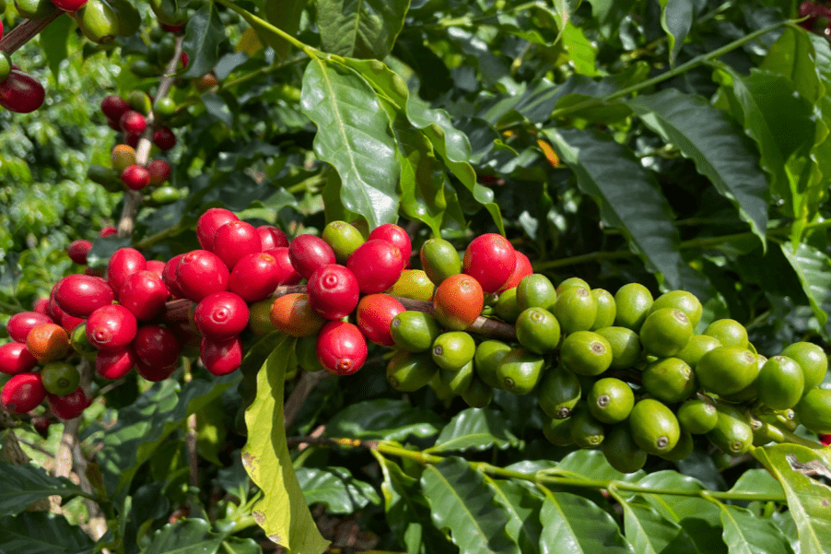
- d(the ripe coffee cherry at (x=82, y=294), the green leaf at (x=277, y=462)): 2.7in
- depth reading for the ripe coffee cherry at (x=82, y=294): 7.2in
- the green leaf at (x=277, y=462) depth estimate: 6.6in
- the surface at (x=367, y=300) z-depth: 6.6in
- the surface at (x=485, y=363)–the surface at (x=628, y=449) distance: 1.5in
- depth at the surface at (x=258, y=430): 6.4in
